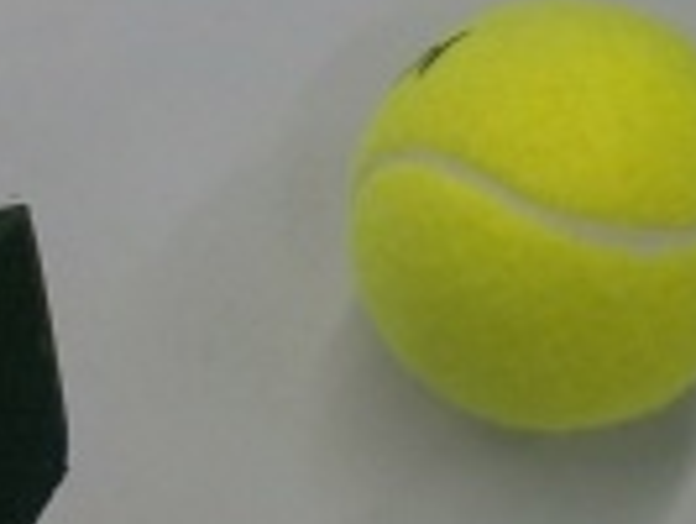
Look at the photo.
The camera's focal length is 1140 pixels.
Need to know the nearer one: the point at (578, 175) or the point at (191, 269).

the point at (578, 175)

Is it the point at (358, 233) or the point at (306, 301) that's farther from the camera?

the point at (306, 301)

Is the point at (614, 468) in excess of 36 cm from the lens? Yes or no?

no

